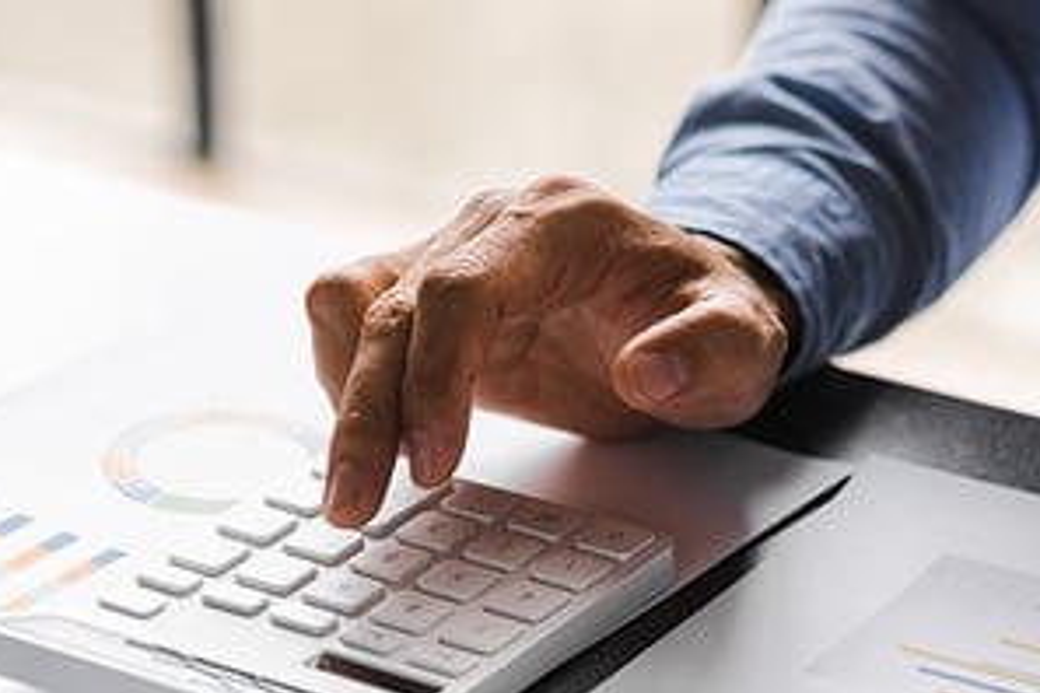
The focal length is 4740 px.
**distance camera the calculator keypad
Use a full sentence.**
Looking through the camera, the calculator keypad is about 123 cm away.

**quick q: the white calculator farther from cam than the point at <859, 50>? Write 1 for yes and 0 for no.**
0

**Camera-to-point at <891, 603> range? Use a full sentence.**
From the viewpoint of this photo, the point at <891, 603> is 125 cm away.

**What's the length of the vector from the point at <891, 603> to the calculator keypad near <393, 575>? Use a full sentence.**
Measured in 3D, the distance from the point at <891, 603> to the calculator keypad near <393, 575> is 13 cm.

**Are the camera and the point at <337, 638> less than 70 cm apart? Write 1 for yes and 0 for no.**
0

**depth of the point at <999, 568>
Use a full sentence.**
The point at <999, 568> lies at roughly 127 cm from the camera.

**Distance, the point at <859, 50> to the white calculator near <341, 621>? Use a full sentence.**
distance from the point at <859, 50> to the white calculator near <341, 621> is roughly 40 cm

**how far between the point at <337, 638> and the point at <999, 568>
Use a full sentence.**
Between the point at <337, 638> and the point at <999, 568>, the distance is 19 cm.

